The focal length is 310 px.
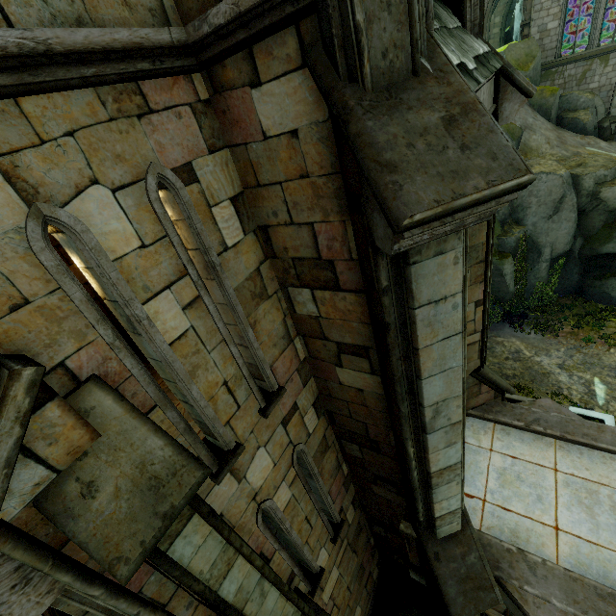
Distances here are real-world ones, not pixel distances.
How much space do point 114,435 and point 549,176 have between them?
2148 centimetres

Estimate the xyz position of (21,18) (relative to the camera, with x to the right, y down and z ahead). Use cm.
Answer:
(-179, -180, 192)

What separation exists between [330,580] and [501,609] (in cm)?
401

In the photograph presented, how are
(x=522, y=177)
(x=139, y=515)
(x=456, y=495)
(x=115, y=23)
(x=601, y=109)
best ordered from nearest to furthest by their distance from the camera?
1. (x=522, y=177)
2. (x=139, y=515)
3. (x=115, y=23)
4. (x=456, y=495)
5. (x=601, y=109)

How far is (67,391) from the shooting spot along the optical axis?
2318mm

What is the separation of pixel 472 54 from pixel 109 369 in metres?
4.75

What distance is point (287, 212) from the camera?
3.43 m

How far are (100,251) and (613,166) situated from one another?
24232 millimetres

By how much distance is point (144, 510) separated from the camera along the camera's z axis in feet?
6.85

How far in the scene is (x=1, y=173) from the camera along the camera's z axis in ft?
6.28

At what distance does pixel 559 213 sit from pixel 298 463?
779 inches

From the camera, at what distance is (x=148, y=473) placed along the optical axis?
221 centimetres

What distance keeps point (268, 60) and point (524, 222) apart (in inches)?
791

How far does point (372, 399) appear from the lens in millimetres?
4750

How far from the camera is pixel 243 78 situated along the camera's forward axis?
278 cm

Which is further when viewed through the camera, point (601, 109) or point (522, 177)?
point (601, 109)

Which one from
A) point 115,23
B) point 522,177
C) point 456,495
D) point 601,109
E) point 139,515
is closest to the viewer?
point 522,177

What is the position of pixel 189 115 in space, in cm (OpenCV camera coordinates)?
(-112, -182, 291)

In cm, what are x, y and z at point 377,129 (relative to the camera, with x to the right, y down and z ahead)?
(46, -118, 204)

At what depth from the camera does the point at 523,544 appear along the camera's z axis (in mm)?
6242

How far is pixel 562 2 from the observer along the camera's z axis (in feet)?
72.2

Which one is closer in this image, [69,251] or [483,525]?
[69,251]

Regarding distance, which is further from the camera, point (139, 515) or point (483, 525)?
point (483, 525)
